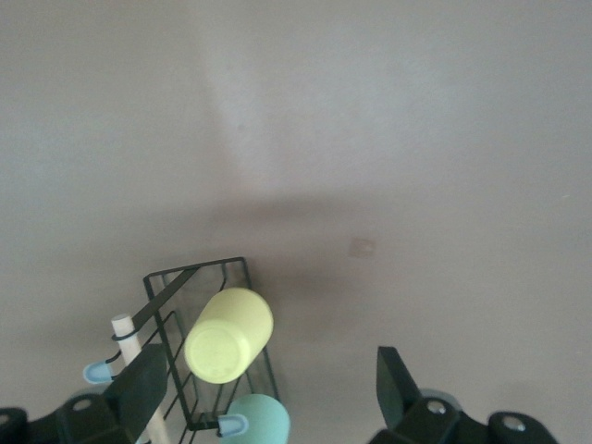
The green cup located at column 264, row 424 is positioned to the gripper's left.
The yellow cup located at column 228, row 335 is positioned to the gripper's left.
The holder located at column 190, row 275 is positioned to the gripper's left.
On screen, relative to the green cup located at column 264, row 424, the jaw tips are higher.
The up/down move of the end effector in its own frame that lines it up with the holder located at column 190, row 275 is 2.8 cm down.
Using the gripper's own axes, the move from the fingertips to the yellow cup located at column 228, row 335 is 4.7 cm left, 5.1 cm down and 13.4 cm forward.
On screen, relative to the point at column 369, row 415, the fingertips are higher.
